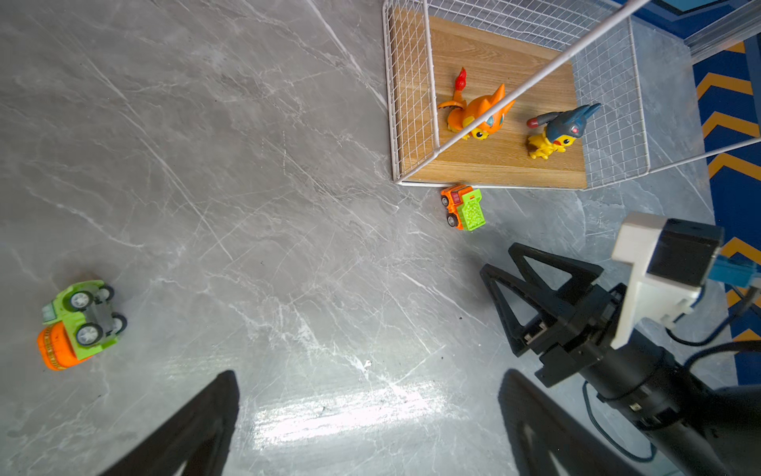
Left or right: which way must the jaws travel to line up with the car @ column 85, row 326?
left
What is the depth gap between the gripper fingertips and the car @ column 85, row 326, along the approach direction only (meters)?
0.073
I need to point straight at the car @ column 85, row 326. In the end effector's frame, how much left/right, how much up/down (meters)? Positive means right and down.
[-0.187, 0.043]
